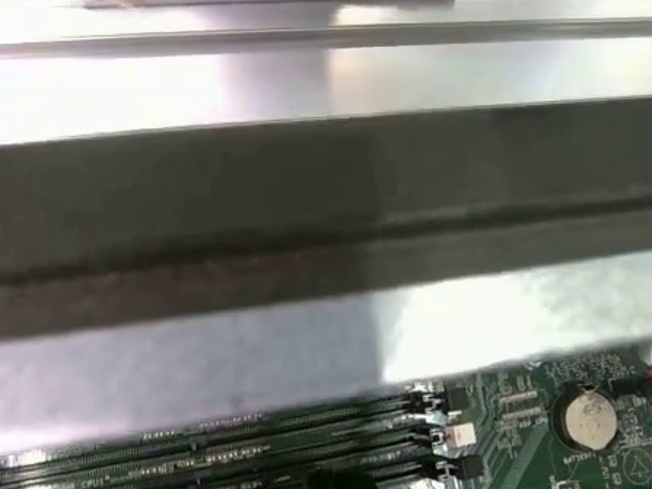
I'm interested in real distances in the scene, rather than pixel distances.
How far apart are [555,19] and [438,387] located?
7.44 inches

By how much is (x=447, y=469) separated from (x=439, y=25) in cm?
18.6

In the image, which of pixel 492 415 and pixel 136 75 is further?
pixel 136 75

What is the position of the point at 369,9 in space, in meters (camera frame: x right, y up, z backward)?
(0.019, 0.100, -0.253)

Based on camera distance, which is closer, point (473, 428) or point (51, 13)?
point (473, 428)

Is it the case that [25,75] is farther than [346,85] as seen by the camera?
No

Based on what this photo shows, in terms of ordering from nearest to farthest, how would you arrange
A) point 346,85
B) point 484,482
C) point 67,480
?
point 67,480
point 484,482
point 346,85

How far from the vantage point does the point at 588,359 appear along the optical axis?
0.208m

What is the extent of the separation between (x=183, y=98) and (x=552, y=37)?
170 millimetres

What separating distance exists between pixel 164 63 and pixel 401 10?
10.5cm

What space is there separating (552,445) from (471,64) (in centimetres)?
16.1

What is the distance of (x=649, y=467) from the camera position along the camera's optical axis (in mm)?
206

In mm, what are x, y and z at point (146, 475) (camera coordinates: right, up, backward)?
(-53, -68, -166)

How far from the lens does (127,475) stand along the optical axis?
0.164 metres

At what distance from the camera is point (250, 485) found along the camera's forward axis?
0.172 metres

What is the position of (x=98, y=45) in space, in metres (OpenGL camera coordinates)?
(-0.088, 0.076, -0.222)

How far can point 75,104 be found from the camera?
0.707 feet

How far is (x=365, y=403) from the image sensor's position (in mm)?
185

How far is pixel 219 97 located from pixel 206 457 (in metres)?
0.136

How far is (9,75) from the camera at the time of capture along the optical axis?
211 millimetres

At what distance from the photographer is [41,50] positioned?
216 mm

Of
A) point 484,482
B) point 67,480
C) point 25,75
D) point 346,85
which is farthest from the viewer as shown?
point 346,85

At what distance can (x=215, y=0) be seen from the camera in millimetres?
237
